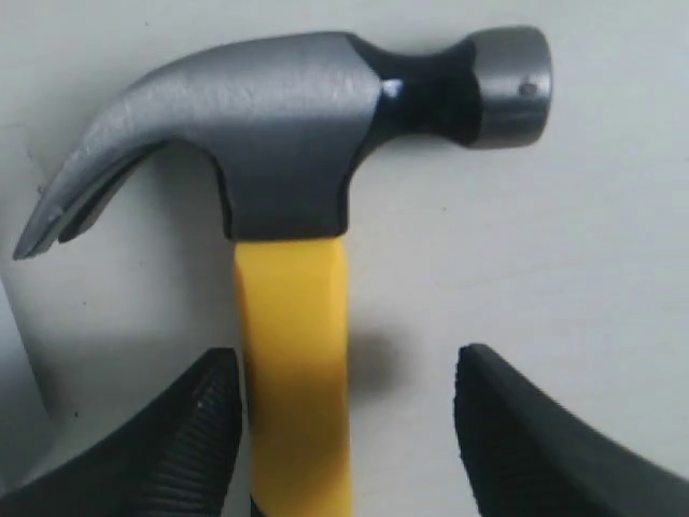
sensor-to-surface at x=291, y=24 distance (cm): 12.2
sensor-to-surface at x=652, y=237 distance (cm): 13.2
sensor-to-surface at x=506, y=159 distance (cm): 12.8
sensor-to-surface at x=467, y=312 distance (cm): 13.8
